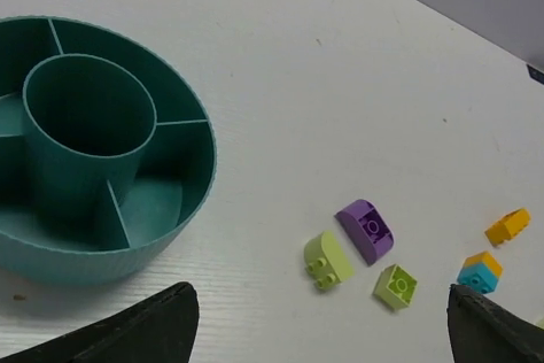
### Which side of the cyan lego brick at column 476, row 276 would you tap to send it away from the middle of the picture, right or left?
Left

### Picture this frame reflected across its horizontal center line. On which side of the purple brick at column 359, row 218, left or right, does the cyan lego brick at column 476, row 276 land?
Right

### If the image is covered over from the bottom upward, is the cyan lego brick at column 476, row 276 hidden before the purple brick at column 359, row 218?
Yes

